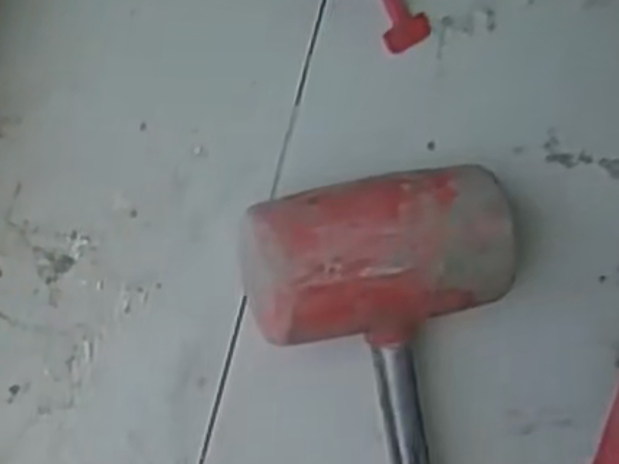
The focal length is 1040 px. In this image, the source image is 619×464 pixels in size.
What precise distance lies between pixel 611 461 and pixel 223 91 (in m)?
0.288

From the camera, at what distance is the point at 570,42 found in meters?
0.592

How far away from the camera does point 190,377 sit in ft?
1.724

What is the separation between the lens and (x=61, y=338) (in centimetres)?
50.9

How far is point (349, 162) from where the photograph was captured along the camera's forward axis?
1.821 ft

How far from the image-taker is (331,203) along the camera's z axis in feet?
1.604

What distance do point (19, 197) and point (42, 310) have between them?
5.7 centimetres

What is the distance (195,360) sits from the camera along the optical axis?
1.728 feet

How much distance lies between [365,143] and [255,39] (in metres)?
0.080

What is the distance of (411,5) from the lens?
571 millimetres

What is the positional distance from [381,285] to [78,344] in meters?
0.153

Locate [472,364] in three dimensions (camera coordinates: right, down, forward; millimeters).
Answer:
(85, 70, 563)

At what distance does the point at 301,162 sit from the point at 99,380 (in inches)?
6.05

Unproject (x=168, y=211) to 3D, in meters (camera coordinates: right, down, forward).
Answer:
(-0.072, -0.010, 0.527)

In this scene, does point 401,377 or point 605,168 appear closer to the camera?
point 401,377

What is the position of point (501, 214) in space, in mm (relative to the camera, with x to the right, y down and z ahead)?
(88, -8, 498)

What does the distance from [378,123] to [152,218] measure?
0.132 metres

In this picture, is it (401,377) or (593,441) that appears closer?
(401,377)

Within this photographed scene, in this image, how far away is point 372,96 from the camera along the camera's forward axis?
1.843ft

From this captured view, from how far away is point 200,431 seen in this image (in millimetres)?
526

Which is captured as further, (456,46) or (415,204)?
(456,46)
